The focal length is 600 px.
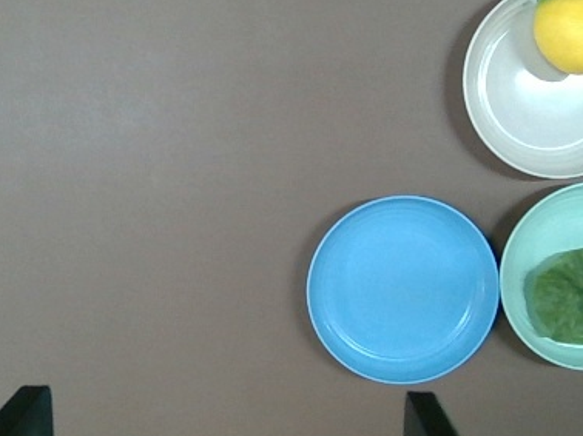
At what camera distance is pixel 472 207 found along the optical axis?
0.64 metres

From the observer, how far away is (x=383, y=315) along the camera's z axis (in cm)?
64.3

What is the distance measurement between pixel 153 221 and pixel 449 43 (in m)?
0.36

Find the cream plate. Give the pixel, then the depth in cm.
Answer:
(556, 119), 61.9 cm

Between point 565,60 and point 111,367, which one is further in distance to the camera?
point 111,367

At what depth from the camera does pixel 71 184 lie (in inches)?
24.64

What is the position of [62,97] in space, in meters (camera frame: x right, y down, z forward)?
(-0.242, -0.127, 0.615)

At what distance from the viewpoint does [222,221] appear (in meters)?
0.63

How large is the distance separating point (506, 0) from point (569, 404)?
0.43m

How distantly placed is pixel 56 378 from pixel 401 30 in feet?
1.72

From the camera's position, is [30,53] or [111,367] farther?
[111,367]

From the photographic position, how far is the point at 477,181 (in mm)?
633

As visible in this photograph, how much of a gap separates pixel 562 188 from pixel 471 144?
0.11 m

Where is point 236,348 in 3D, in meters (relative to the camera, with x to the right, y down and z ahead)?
(-0.060, 0.141, 0.650)

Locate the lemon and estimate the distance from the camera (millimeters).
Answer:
(577, 33), 571 millimeters

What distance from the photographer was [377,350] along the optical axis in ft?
2.12

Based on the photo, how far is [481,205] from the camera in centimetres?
63.6

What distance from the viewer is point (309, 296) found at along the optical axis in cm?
62.3
